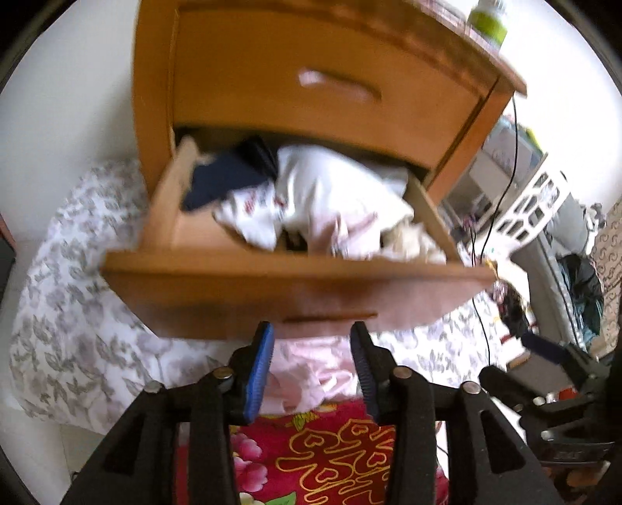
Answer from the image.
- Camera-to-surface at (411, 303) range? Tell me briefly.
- 224 mm, roughly.
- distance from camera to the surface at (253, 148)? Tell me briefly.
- 284 mm.
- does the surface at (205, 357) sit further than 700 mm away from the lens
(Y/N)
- N
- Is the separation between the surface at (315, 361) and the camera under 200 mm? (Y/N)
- N
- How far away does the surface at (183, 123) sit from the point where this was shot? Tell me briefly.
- Roughly 212 mm from the viewpoint.
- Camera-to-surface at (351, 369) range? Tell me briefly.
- 307 mm, roughly.
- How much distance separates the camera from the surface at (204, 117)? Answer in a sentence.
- The surface at (204, 117) sits about 213 mm away.
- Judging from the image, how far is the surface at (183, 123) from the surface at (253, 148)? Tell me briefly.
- Somewhere around 103 mm.
